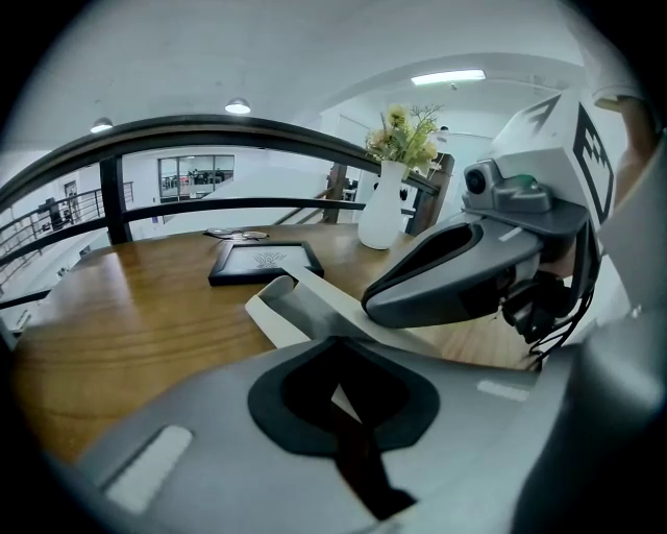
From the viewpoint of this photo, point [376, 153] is 30.3 centimetres away.
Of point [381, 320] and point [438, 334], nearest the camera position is point [381, 320].
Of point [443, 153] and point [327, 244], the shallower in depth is point [327, 244].
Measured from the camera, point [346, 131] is 273.9 centimetres away.
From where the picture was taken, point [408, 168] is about 31.0 centimetres away.
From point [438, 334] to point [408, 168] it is 34.1 centimetres.
